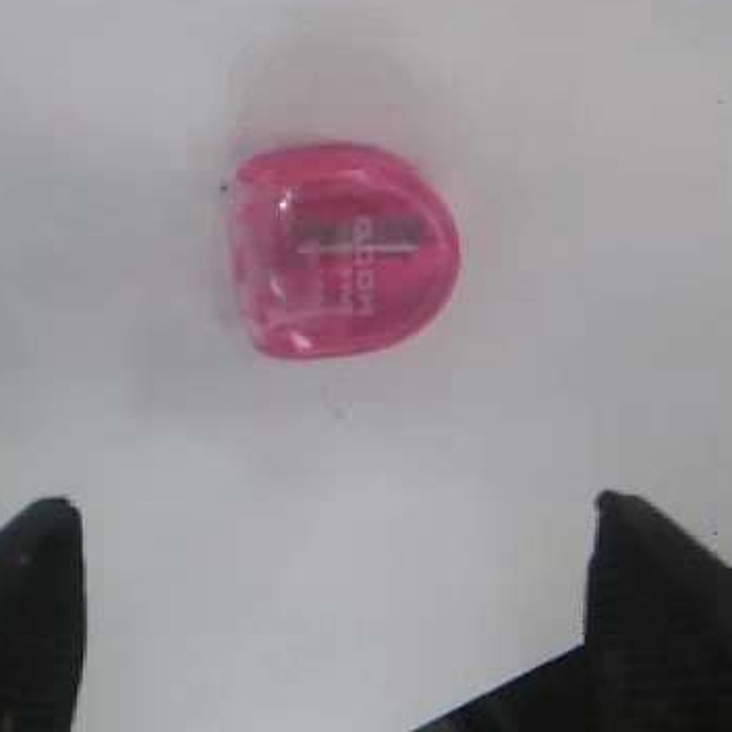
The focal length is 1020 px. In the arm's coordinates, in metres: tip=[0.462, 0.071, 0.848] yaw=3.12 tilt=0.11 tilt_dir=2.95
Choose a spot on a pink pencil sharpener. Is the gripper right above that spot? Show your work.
Pink pencil sharpener: pixel (345, 241)
Where the gripper would land: (296, 334)
Error right in the image ≈ 0.009 m
Error up in the image ≈ 0.017 m
Image right, in the arm's axes = (cos(yaw), sin(yaw)) = (cos(3.12), sin(3.12)) = (-1.000, 0.022)
Image up, in the arm's axes = (-sin(yaw), cos(yaw)) = (-0.022, -1.000)
Move = error right × image right + error up × image up = 0.009 × (-1.000, 0.022) + 0.017 × (-0.022, -1.000) = (-0.009, -0.017) m
Target = tip + move = (0.462, 0.071) + (-0.009, -0.017) = (0.453, 0.054) m
Distance to move = √((-0.009)² + (-0.017)²) = 0.019 m
Lined up (within 0.02 m)? 0.019 < 0.02, so yes
